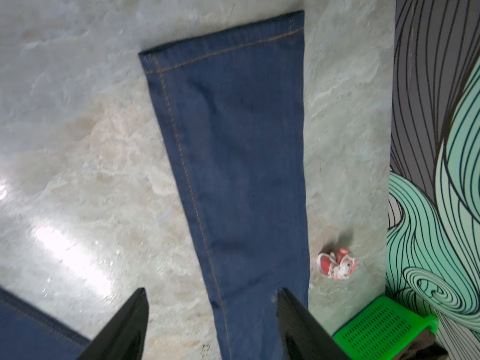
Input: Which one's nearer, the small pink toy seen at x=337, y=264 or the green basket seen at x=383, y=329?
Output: The small pink toy sits closer.
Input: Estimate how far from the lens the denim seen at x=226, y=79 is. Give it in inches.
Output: The depth is 8.1 in.
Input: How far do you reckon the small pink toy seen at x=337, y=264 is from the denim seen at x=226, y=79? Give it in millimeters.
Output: I'd say 341 mm.
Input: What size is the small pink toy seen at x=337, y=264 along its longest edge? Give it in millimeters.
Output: 64 mm, roughly.
